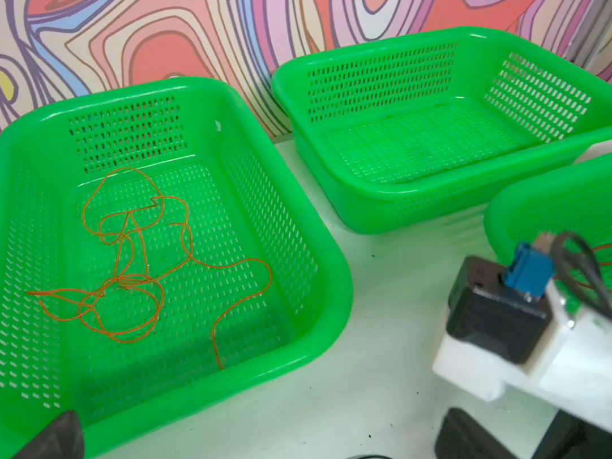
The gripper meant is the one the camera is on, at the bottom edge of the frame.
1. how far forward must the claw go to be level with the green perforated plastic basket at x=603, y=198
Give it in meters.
0.272
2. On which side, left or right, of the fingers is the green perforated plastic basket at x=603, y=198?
right
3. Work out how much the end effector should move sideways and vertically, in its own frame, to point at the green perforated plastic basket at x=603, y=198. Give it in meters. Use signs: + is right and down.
0.337, 0.063
